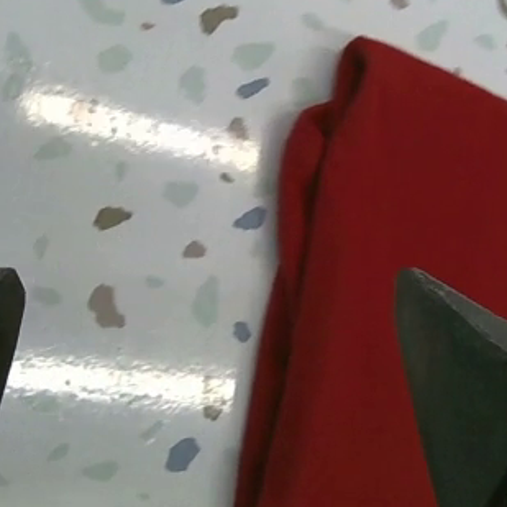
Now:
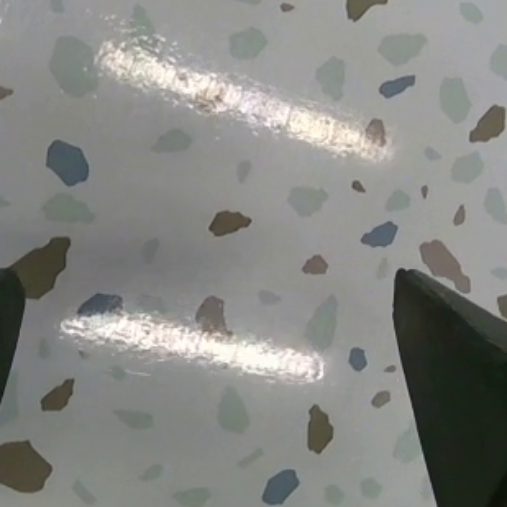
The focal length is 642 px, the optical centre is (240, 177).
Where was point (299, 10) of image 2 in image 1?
[159, 28]
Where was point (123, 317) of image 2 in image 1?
hidden
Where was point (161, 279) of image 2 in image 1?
[53, 272]
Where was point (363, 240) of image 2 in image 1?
[235, 224]
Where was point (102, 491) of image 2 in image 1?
[13, 473]
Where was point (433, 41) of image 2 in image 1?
[281, 48]
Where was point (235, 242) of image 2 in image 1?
[119, 234]
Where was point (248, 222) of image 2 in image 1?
[129, 216]
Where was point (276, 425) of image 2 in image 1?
[172, 398]
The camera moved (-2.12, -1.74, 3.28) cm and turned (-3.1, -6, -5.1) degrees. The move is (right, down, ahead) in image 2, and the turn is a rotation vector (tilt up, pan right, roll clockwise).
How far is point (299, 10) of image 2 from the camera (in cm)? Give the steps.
Match in image 1: (159, 28)
Lens distortion: small
With the camera's turn undone = (159, 28) rotated by (3.1, 6, 5.1) degrees = (241, -12)
Disparity in x = 241 - 299 = -58 px
Pixels from centre = 241 - 240 = 1 px
Depth = (focal length · move right - pixels from centre · move ahead) / disparity = (642 · (-2.12) - 1 · 3.28) / (-58) = (-1361.04 - 3.28) / (-58) = -1364.32 / (-58) = 23.5 cm
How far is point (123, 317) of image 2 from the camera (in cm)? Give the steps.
Match in image 1: hidden, so can't triangulate
Depth by eye ≈ 21.9 cm
